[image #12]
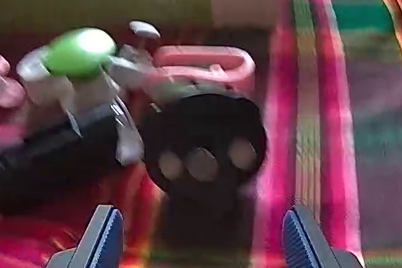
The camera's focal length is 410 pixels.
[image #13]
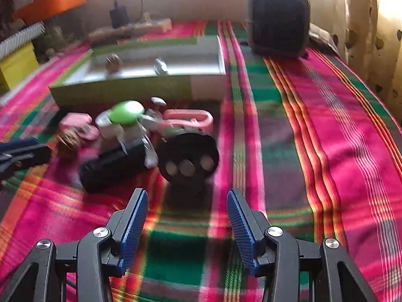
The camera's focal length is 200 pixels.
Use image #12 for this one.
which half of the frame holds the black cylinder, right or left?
left

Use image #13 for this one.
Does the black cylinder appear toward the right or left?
left

